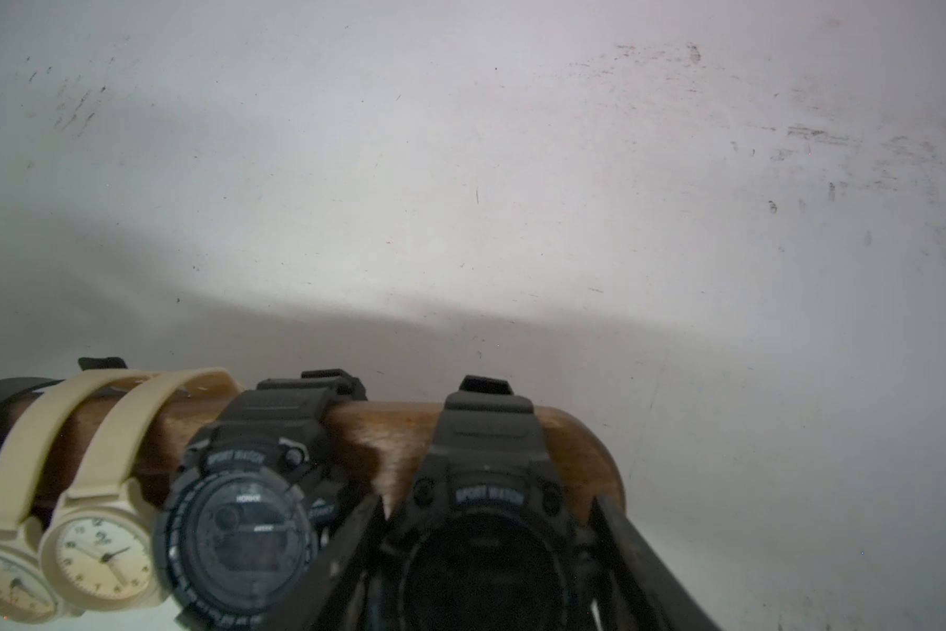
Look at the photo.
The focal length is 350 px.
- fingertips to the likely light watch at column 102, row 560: 11.0 centimetres
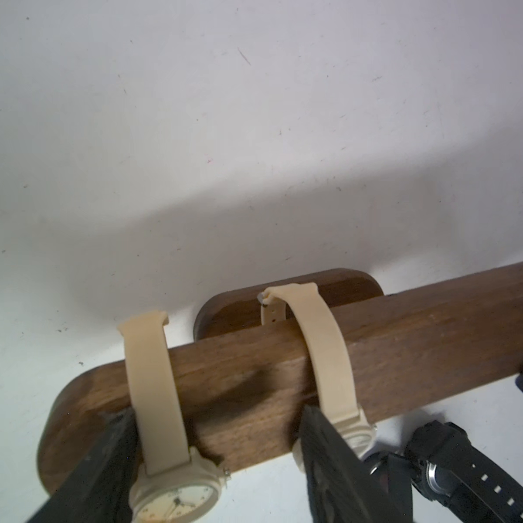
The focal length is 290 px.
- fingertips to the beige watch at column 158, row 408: 2.3 centimetres
